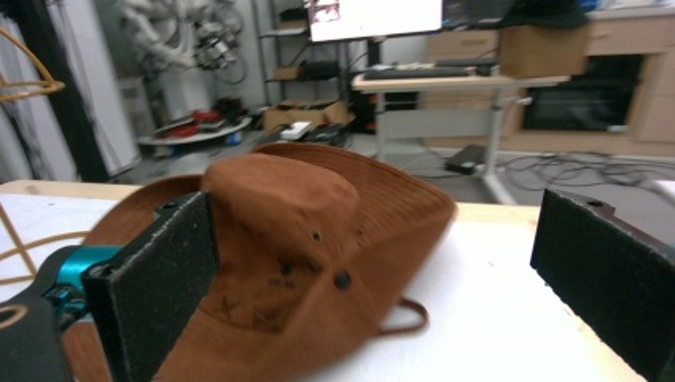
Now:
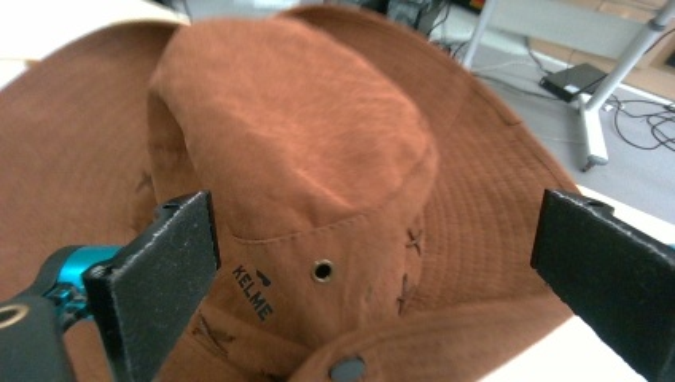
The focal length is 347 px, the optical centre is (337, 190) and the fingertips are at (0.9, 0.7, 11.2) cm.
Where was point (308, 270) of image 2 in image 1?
[309, 237]
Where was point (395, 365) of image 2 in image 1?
[364, 273]
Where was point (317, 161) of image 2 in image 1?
[297, 197]
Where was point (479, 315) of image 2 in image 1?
[394, 237]
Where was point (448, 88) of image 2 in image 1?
[358, 169]
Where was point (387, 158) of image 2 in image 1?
[329, 191]
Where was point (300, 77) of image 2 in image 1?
[273, 174]
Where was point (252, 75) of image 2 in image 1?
[250, 177]
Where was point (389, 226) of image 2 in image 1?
[340, 215]
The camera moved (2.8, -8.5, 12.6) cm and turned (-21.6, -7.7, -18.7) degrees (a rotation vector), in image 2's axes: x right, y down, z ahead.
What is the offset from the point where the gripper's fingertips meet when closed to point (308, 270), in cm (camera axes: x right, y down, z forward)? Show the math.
Match in image 1: (309, 237)
Lens distortion: small
With the camera's turn undone = (309, 237) rotated by (21.6, 7.7, 18.7) degrees = (363, 102)
Disparity in y = 102 − 270 = -168 px
Pixels from centre = 102 − 190 = -88 px
Depth = (focal length × move down − pixels from centre × move ahead) ÷ disparity = (347 × (-8.5) − (-88) × 12.6) ÷ (-168) = (-2949.5 − (-1108.8)) ÷ (-168) = -1840.7 ÷ (-168) = 11.0 cm
Right of the camera = (x − centre x) × depth ÷ focal length = (308 − 337) × 11.0 ÷ 347 = -0.9 cm
Down from the camera = (y − centre y) × depth ÷ focal length = (270 − 190) × 11.0 ÷ 347 = 2.5 cm
From the fingertips = (right, down, depth) − fingertips = (-0.9, 2.5, 11.0) − (0.9, 0.7, 11.2) = (-1.8, 1.8, -0.2) cm
Between the fingers? maybe
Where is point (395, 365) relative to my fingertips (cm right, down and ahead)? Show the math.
Match in image 1: (364, 273)
Lens distortion: small
With the camera's turn undone = (364, 273) rotated by (21.6, 7.7, 18.7) degrees = (403, 155)
Disparity in y = 155 − 365 = -210 px
Pixels from centre = 155 − 190 = -35 px
Depth = (focal length × move down − pixels from centre × move ahead) ÷ disparity = (347 × (-8.5) − (-35) × 12.6) ÷ (-210) = (-2949.5 − (-441)) ÷ (-210) = -2508.5 ÷ (-210) = 11.9 cm
Right of the camera = (x − centre x) × depth ÷ focal length = (395 − 337) × 11.9 ÷ 347 = 2.0 cm
Down from the camera = (y − centre y) × depth ÷ focal length = (365 − 190) × 11.9 ÷ 347 = 6.0 cm
From the fingertips = (right, down, depth) − fingertips = (2.0, 6.0, 11.9) − (0.9, 0.7, 11.2) = (1.1, 5.3, 0.7) cm
Between the fingers? no
